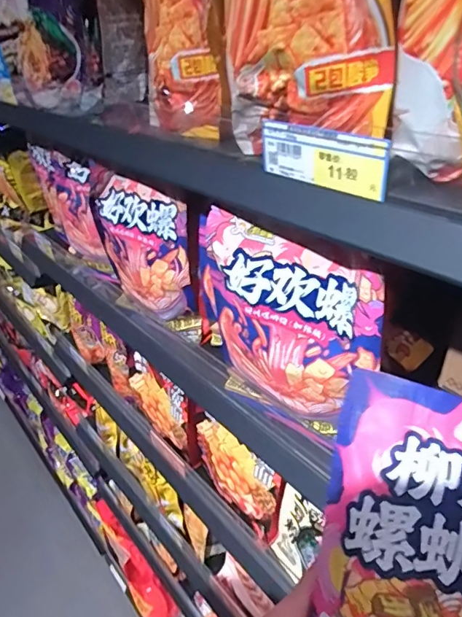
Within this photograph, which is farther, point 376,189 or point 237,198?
point 237,198

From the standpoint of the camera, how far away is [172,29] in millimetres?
376

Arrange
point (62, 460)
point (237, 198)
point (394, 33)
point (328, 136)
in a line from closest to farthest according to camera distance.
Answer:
1. point (394, 33)
2. point (328, 136)
3. point (237, 198)
4. point (62, 460)

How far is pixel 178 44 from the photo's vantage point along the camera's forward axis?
0.38 metres

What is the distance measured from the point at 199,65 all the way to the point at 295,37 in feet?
0.46

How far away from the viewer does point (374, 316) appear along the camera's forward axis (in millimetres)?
328

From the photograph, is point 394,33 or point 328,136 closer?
point 394,33

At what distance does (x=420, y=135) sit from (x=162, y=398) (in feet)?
1.92

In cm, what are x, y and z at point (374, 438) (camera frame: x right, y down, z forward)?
(7.4, 6.7, 23.3)

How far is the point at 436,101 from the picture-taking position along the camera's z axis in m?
0.25

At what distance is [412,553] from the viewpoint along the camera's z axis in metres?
0.21

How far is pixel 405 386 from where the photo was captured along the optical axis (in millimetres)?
234

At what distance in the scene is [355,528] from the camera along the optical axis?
0.730 feet

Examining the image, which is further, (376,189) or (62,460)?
(62,460)

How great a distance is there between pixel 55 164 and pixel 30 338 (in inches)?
29.97

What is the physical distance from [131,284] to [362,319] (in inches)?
14.94

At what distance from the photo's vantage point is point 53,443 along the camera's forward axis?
5.382 feet

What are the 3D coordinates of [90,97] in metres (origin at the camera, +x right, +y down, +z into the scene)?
(-0.157, -0.236, 0.498)

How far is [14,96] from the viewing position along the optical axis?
26.76 inches

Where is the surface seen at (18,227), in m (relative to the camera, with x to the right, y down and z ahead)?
(-0.487, -0.187, 1.023)

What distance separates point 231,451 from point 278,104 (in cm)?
47.6

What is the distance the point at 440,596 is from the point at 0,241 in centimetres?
126.8

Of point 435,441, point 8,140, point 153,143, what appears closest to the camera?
point 435,441
